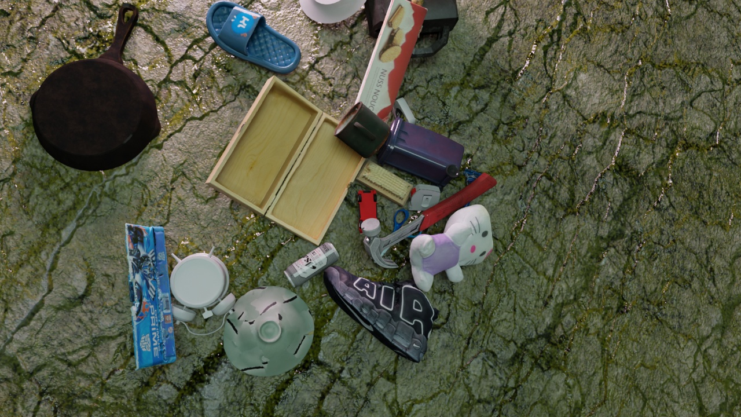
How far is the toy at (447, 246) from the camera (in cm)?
104.5
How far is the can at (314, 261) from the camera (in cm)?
104.2
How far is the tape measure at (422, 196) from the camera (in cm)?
109.8
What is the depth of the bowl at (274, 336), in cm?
99.6
